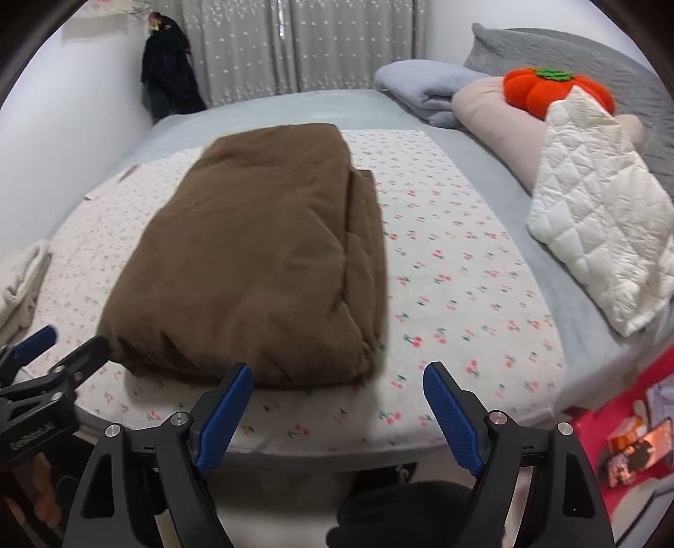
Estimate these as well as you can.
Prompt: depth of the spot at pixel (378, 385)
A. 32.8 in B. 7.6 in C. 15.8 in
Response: B. 7.6 in

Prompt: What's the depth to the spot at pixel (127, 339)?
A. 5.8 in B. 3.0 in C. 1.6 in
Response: A. 5.8 in

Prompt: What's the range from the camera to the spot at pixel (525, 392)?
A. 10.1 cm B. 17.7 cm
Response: B. 17.7 cm

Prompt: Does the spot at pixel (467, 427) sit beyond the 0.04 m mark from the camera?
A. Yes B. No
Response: A. Yes

